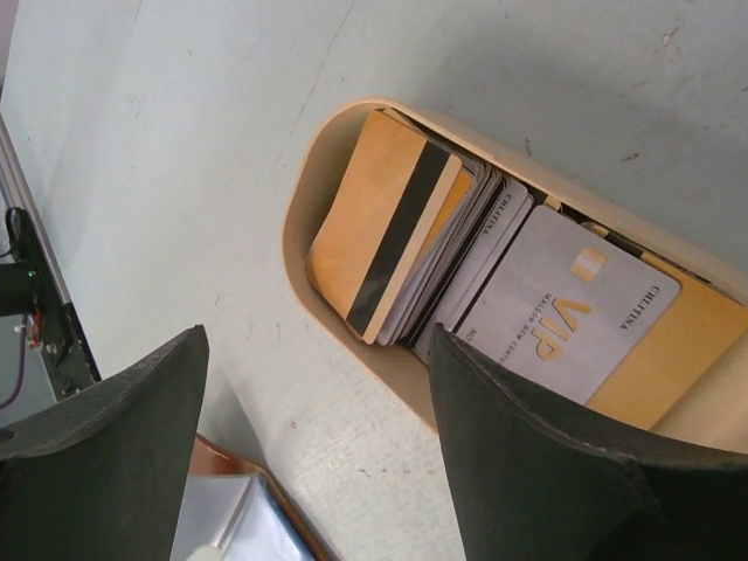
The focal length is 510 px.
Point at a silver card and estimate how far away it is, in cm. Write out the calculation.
Pixel: (553, 313)
Edges: (499, 267), (631, 349)
Size in pixels = sqrt((631 - 499)**2 + (349 - 267)**2) = 155 px
Actual size ~ 5.3 cm
Distance = focal length * actual size / size in pixels = 510 * 5.3 / 155 = 17.4 cm
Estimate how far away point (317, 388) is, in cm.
29.9
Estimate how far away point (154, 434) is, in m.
0.100
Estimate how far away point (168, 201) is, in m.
0.393
